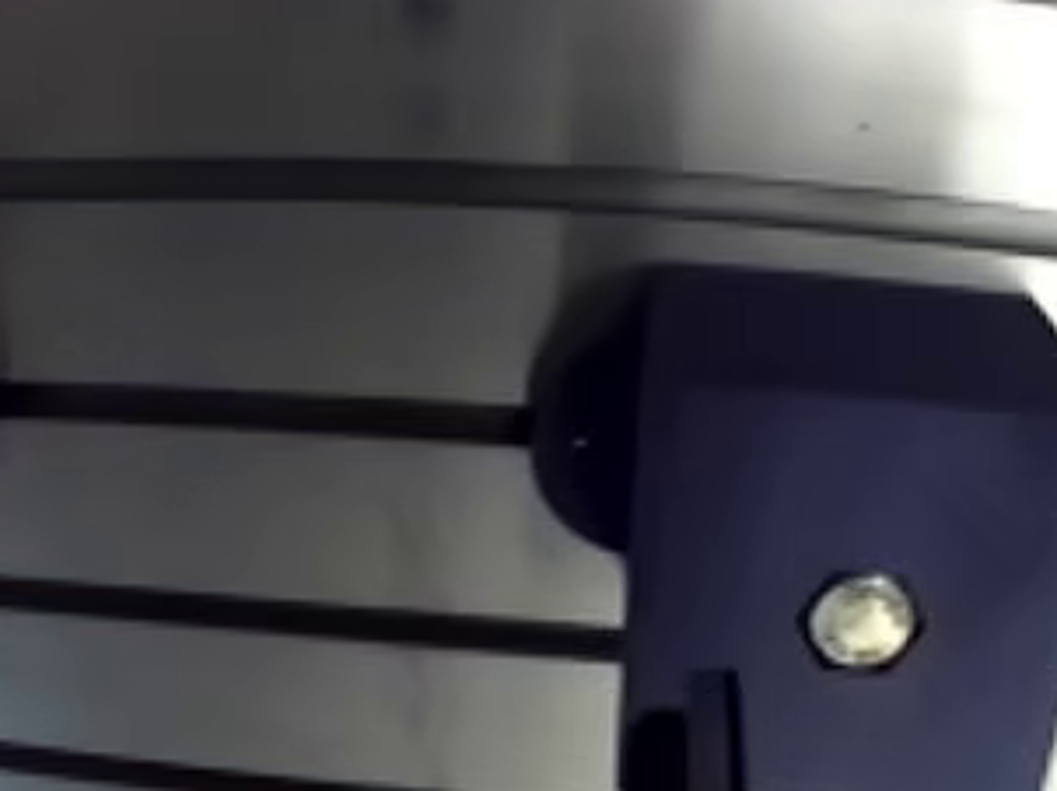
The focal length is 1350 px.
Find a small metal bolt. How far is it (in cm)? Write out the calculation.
Position in the image: (866, 614)
Opposite edges: (806, 623), (918, 623)
Size in the image = 918 − 806 = 112 px
True size ≈ 1.8 cm
Distance from the camera = focal length × true size / size in the image = 1350 × 1.8 / 112 = 21.7 cm
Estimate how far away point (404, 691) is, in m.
0.304
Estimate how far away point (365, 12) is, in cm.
23.1
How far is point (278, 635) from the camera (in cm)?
29.8
